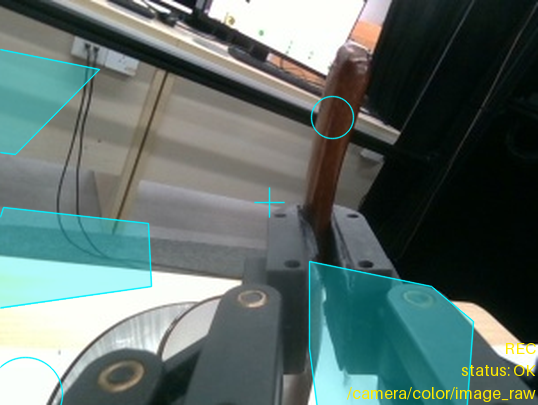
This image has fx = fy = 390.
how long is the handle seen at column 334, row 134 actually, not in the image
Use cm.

About 4.1 cm.

